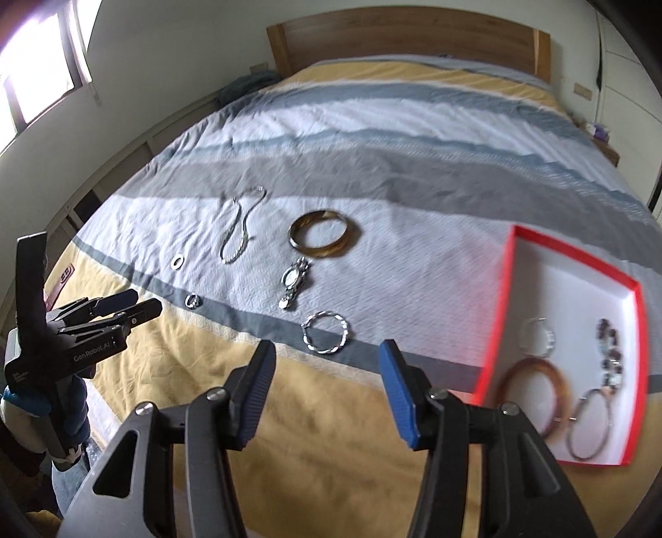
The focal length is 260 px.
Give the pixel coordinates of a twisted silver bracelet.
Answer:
(325,332)

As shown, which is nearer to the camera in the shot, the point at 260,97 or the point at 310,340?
the point at 310,340

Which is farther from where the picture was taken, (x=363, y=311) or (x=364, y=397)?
(x=363, y=311)

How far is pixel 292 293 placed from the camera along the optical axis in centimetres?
24.7

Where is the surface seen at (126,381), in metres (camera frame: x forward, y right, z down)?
(0.212, -0.238, 0.121)

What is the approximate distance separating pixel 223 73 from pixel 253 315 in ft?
6.931

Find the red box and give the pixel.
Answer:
(513, 285)

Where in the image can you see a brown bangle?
(533, 392)

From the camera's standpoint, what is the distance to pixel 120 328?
0.141 metres

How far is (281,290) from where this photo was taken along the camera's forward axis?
25.4 cm

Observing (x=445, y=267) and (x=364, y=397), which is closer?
(x=364, y=397)

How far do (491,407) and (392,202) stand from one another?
0.255 metres

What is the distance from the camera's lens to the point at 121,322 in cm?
15.4

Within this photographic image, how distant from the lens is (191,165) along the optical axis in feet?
1.835

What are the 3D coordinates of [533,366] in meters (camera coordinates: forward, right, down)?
(0.155, 0.176, 0.075)

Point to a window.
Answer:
(37, 74)

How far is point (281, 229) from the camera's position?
0.312 m

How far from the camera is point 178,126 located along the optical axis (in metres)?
1.242

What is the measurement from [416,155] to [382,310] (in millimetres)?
300

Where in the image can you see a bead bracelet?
(610,355)

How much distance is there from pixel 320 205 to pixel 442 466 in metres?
0.318

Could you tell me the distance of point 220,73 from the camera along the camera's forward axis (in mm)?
1344
